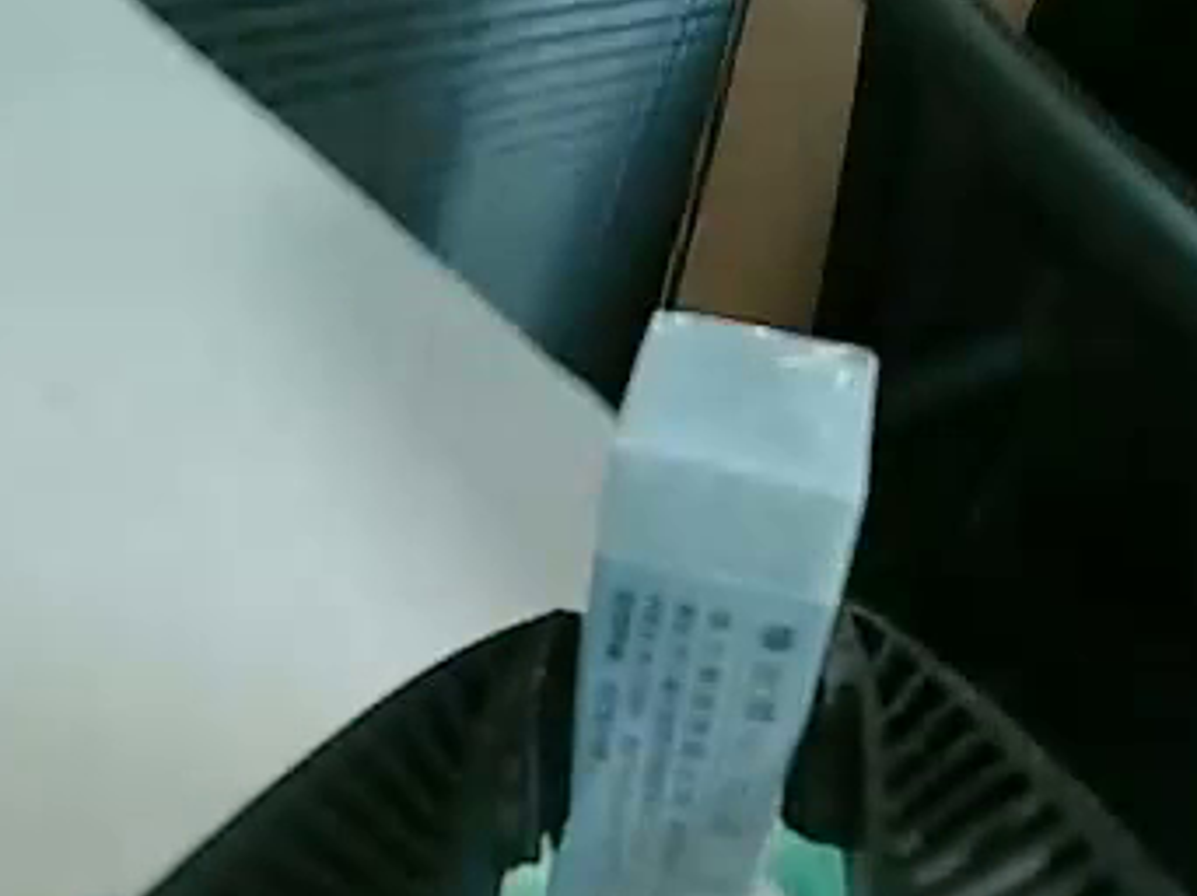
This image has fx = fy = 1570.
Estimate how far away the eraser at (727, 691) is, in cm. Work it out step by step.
Actual size ≈ 1.8 cm
Opposite edges: (580, 660), (809, 709)
Size in pixels = sqrt((809 - 580)^2 + (709 - 660)^2) = 234 px
Distance from the camera = focal length * actual size / size in pixels = 1570 * 1.8 / 234 = 12.1 cm
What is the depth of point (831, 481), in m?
0.11
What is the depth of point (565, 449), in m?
0.57
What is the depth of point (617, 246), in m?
1.28
